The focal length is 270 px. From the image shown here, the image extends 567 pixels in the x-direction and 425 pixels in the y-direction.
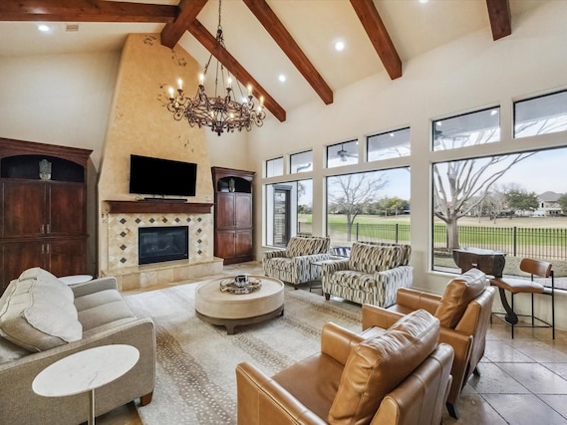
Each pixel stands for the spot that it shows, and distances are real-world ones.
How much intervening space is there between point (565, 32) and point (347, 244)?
4.62 m

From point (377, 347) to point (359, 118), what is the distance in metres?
5.33

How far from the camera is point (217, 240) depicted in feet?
23.8

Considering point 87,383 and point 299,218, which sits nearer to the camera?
point 87,383

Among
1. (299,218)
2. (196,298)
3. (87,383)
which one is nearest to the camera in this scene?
(87,383)

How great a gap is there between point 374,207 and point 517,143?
8.48ft

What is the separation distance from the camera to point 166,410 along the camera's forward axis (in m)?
2.06

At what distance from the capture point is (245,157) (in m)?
8.52

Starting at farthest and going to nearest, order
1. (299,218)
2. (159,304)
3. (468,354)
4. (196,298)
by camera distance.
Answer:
(299,218)
(159,304)
(196,298)
(468,354)

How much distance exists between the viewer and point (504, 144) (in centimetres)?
381

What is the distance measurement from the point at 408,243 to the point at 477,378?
2837 millimetres

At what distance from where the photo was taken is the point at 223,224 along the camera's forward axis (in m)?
7.39

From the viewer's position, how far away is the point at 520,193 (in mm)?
3915

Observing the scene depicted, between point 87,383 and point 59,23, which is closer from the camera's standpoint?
point 87,383

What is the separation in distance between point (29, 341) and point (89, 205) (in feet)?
16.1

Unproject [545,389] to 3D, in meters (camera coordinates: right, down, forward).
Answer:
(2.19, 1.48, 2.23)

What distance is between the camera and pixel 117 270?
18.0 ft

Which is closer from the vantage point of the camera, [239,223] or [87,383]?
[87,383]

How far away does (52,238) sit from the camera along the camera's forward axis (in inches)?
198

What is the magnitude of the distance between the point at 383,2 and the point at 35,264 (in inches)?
285

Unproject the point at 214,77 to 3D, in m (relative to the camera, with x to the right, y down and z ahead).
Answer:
(-1.78, -3.53, 7.16)

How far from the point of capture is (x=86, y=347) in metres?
1.83

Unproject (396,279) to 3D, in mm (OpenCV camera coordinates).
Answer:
(1668, 988, 3999)
